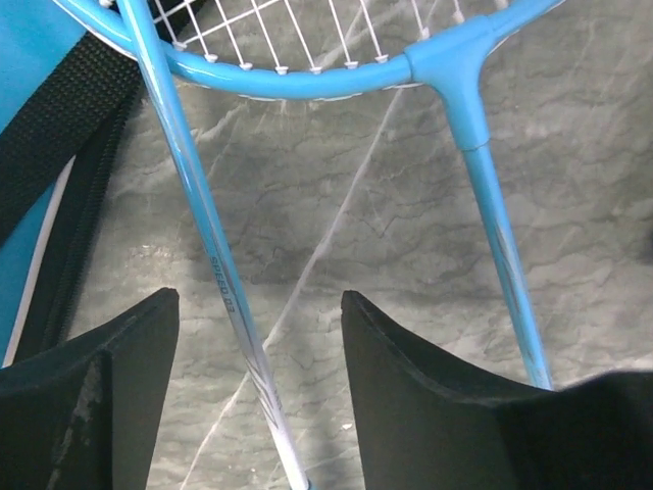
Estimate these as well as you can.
> Would the hand remain short of the black strap located at x=84, y=91 following a 2 cm forward move along its axis?
yes
> Measure the sideways offset of the black strap located at x=84, y=91 from the jaws. Round it.
left 5 cm
